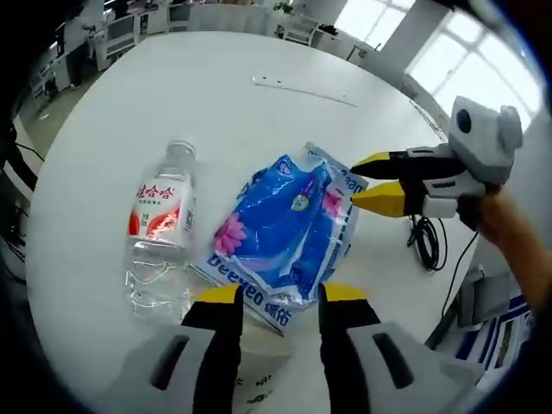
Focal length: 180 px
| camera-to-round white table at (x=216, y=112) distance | 24.1 centimetres |
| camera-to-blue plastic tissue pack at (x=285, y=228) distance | 16.1 centimetres |
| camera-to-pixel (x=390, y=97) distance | 68.0 centimetres |
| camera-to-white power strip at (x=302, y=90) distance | 35.5 centimetres |
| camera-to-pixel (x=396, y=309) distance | 19.1 centimetres |
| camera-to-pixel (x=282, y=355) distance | 13.2 centimetres |
